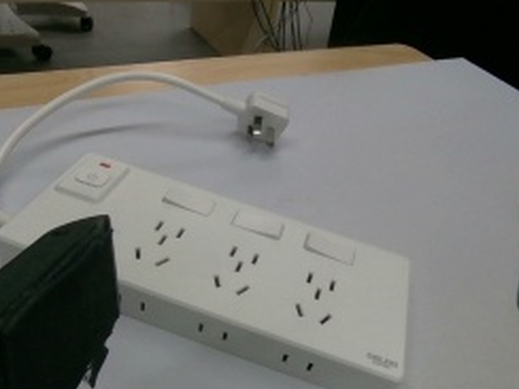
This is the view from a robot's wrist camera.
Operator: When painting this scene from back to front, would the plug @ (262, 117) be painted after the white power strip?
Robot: no
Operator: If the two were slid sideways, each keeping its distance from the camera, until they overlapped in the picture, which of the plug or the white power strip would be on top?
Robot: the white power strip
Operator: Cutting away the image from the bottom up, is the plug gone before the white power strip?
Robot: no
